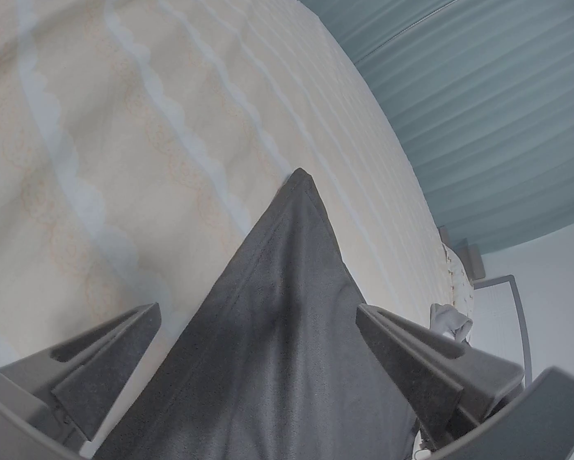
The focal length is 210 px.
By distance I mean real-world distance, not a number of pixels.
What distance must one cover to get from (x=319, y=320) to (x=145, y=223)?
0.14m

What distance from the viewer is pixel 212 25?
165mm

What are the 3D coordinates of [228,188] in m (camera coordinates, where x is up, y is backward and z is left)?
(0.028, -0.140, 0.040)

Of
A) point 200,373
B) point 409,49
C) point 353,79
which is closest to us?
point 200,373

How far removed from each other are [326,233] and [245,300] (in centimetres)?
10.5

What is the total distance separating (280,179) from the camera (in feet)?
0.61

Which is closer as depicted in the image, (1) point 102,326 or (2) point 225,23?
(1) point 102,326

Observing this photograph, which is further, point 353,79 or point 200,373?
point 353,79

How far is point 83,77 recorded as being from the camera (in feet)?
0.23

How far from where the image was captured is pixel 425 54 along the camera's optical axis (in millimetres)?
882

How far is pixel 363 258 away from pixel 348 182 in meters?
0.11

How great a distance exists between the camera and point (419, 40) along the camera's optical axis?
843mm

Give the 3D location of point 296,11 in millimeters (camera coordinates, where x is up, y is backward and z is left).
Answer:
(719, -498, -60)

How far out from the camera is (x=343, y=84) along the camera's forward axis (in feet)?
1.61

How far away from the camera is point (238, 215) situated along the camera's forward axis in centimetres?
14.2

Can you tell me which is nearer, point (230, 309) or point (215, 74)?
point (230, 309)

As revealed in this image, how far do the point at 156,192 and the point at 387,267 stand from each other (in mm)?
338

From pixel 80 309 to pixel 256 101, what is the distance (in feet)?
0.70

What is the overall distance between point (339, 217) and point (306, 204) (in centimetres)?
7.2

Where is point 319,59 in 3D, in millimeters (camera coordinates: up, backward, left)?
(398, -415, -89)

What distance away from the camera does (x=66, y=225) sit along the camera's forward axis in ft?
0.21

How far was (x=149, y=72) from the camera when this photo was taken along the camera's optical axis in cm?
10.5

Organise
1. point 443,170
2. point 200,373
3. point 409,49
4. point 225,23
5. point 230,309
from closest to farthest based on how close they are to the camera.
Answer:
point 200,373
point 230,309
point 225,23
point 409,49
point 443,170
